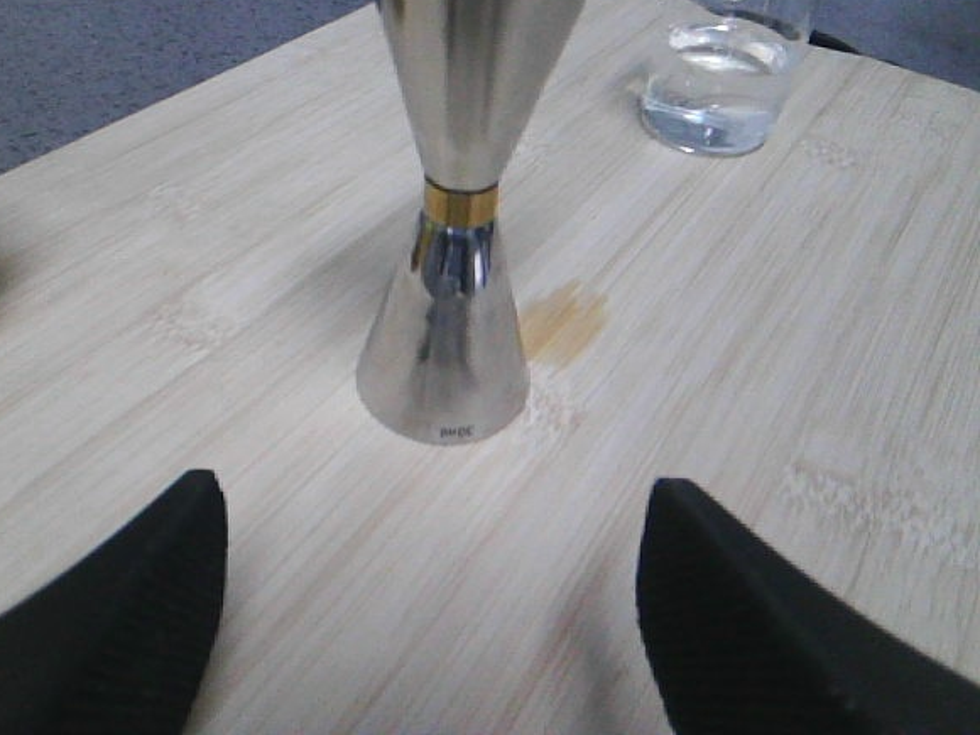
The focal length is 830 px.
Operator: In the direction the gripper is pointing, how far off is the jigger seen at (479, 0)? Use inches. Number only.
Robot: 1.2
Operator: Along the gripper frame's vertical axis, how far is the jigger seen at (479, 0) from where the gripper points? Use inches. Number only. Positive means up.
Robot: 2.7
